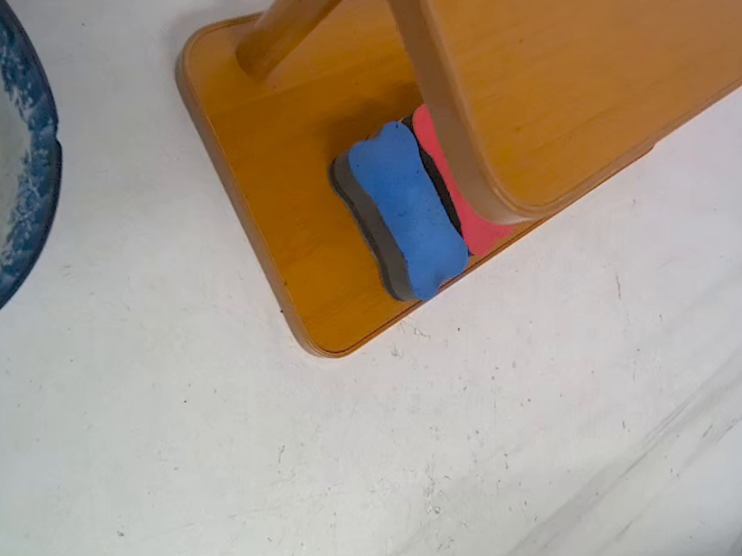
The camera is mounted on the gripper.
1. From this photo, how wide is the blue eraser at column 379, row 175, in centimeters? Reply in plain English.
The true width of the blue eraser at column 379, row 175 is 3.8 cm.
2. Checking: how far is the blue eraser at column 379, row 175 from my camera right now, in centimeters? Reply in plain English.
The distance between the lens and the blue eraser at column 379, row 175 is 24.5 cm.
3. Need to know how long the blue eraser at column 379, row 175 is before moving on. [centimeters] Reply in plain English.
The maximum extent of the blue eraser at column 379, row 175 is roughly 6.8 cm.
